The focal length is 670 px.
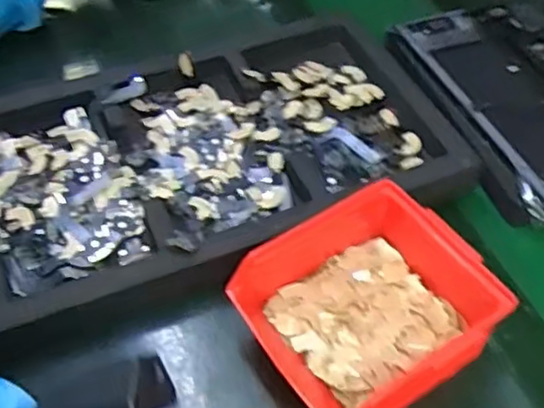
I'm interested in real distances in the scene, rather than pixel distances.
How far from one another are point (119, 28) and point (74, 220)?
0.316m

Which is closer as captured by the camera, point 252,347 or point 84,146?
point 252,347

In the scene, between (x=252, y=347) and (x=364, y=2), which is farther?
(x=364, y=2)

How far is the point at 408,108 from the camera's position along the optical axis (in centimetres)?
56.7

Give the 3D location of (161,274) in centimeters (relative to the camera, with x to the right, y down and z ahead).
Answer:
(-7.4, 4.7, 44.3)

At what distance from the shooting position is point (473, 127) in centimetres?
56.5

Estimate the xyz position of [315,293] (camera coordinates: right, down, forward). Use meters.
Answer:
(0.030, 0.061, 0.451)

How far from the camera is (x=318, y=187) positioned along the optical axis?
521 millimetres

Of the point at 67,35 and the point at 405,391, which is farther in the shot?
the point at 67,35

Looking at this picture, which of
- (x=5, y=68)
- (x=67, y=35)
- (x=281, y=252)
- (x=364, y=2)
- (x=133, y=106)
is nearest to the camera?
(x=281, y=252)

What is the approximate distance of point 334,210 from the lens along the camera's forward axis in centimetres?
44.0

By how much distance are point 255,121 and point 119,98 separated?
0.114 metres

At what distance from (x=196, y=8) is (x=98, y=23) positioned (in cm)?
10.7

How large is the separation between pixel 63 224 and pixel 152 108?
142mm

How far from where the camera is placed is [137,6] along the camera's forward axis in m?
0.718

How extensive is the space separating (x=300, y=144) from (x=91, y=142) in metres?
0.167

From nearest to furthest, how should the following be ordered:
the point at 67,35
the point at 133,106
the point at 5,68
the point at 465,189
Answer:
the point at 465,189, the point at 133,106, the point at 5,68, the point at 67,35

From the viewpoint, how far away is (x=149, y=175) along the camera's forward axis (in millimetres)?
517

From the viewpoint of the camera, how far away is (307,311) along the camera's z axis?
17.36 inches

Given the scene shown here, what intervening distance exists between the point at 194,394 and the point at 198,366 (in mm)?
19

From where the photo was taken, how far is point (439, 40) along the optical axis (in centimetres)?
63.4

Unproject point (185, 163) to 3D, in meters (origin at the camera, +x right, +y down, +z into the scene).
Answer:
(-0.068, -0.032, 0.525)

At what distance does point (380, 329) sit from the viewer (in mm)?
433
